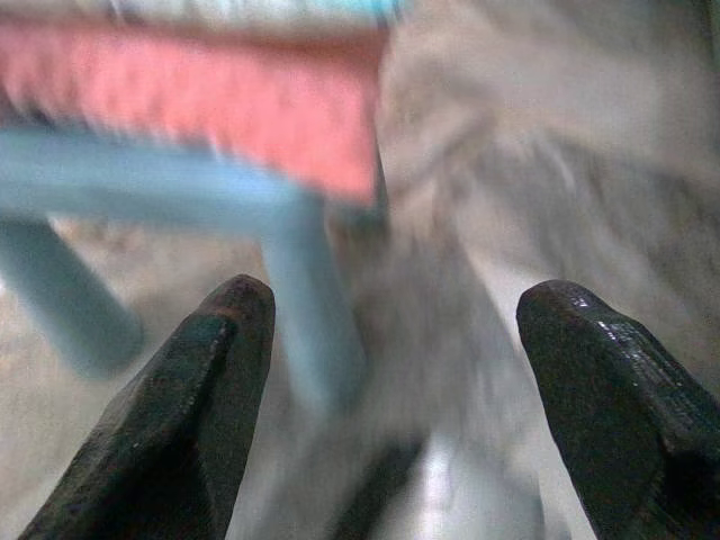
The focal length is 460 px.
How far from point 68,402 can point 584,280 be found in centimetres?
68.0

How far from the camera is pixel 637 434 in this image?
0.201 ft

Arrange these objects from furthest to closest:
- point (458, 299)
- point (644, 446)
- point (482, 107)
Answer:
point (482, 107)
point (458, 299)
point (644, 446)

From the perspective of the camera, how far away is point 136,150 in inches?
10.78

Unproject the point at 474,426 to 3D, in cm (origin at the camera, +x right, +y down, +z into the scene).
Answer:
(12.5, 17.7, 49.8)

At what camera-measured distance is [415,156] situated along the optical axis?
0.816 m

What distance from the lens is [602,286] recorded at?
62.5 centimetres

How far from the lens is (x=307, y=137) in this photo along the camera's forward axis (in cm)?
25.3

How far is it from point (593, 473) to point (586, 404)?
11 millimetres

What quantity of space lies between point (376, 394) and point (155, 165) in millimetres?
355

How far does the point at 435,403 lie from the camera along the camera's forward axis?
0.517 m

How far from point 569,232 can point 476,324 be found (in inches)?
9.53

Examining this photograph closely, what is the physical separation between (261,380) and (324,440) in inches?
16.95

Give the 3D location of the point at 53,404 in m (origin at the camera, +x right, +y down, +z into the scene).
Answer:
(-0.363, 0.167, 0.543)

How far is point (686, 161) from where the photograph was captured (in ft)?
2.638

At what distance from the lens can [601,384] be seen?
0.069m

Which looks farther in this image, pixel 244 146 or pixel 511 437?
pixel 511 437

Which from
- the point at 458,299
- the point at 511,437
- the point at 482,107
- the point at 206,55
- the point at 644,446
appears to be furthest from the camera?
the point at 482,107

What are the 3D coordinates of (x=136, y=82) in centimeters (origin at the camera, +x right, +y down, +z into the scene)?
(-12.4, -10.1, 25.5)

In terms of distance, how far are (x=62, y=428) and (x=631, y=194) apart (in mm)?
885

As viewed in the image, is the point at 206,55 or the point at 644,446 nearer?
the point at 644,446

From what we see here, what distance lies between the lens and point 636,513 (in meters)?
0.063

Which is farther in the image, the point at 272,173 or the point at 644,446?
the point at 272,173
